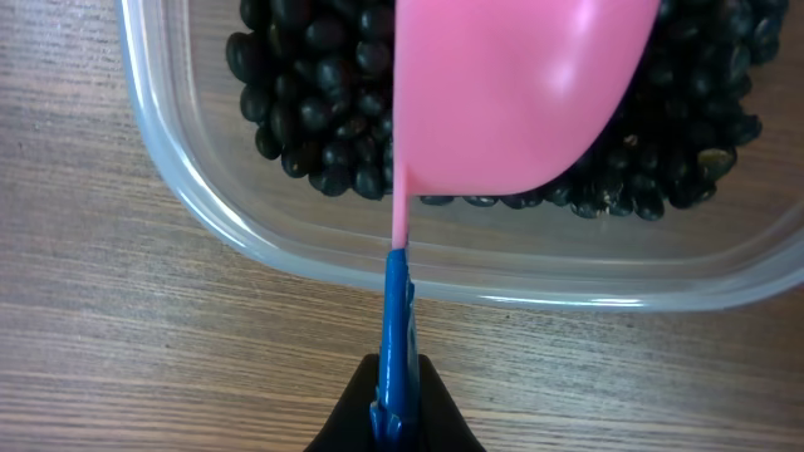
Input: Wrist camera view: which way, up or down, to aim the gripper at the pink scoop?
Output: up
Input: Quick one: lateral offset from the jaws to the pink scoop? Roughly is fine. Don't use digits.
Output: two centimetres right
